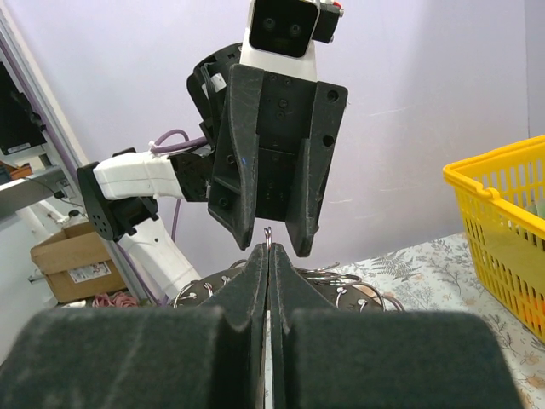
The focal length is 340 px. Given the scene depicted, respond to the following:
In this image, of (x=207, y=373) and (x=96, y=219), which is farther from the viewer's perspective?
(x=96, y=219)

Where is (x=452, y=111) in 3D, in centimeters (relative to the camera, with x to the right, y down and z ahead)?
(42.0, -22.7, 77.5)

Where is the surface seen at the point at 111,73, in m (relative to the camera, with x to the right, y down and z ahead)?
(-0.346, -0.288, 0.709)

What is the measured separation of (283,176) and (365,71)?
1.993 ft

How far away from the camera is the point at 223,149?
0.744 ft

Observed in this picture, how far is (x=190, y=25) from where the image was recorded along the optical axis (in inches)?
26.82

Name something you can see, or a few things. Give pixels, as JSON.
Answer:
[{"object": "small split ring", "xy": [267, 233]}]

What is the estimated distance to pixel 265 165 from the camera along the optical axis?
9.37 inches

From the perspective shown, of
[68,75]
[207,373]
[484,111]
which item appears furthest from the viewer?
[484,111]

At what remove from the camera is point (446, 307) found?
2.018 feet

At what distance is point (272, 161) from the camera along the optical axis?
238mm

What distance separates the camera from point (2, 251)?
232.9 cm

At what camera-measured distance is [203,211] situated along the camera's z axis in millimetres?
835

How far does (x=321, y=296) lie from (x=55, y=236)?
1263 mm

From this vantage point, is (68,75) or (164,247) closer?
(164,247)

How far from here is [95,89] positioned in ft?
2.358

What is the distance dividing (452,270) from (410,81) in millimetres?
426

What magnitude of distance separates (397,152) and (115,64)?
0.664 m
